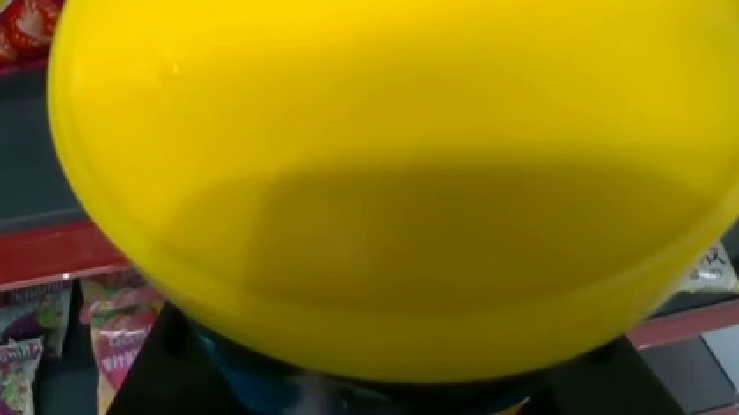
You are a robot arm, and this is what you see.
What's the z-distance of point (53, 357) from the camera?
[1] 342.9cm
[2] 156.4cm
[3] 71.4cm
[3]

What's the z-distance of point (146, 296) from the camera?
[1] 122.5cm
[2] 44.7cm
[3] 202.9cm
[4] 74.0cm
[4]

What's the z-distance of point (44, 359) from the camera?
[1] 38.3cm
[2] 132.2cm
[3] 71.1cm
[3]

